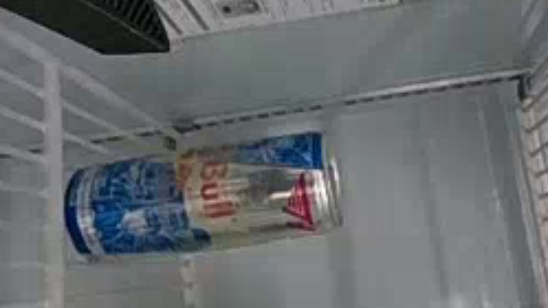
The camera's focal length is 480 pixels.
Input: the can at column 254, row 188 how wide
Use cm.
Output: 5.0 cm
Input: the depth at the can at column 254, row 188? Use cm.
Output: 22.4 cm
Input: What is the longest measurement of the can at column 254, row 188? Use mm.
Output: 131 mm
